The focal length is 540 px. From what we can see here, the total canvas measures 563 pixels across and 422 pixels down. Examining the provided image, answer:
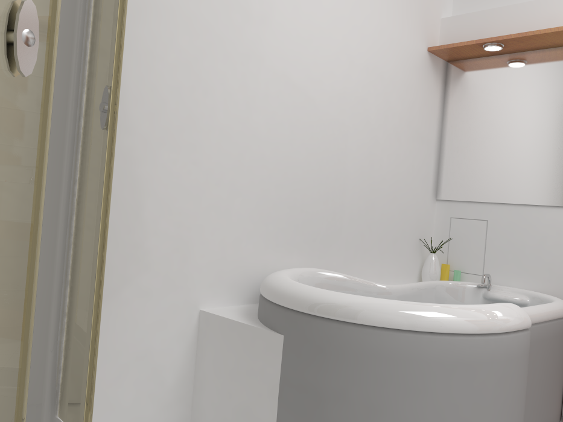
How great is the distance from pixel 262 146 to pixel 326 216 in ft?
1.78

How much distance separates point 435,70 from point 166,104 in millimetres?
2014

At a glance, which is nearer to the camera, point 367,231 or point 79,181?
point 79,181

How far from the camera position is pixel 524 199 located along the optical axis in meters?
3.03

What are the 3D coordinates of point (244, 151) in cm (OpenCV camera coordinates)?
(-15, -24, 220)

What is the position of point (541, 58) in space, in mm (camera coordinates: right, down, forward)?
(1475, -864, 3007)

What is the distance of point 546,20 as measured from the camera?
9.43 ft

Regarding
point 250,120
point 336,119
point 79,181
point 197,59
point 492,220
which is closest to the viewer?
point 79,181

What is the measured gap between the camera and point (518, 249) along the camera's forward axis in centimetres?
305

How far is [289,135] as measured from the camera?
7.83ft

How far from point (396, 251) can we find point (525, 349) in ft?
4.46

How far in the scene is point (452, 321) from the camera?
1586 mm

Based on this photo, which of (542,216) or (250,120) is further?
(542,216)

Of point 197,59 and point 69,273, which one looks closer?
point 69,273

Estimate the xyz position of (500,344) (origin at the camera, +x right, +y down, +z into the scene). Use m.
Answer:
(0.68, 0.41, 1.65)

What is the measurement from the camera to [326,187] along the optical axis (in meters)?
2.60

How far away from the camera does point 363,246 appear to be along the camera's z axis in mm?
2860

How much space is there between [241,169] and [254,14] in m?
0.64

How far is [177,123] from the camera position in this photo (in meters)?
1.96

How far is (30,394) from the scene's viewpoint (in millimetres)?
1518

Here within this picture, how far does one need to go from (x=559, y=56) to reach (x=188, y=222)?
90.1 inches

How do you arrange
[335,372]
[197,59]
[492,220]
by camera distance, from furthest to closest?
[492,220] > [197,59] > [335,372]

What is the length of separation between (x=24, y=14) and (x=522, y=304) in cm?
280
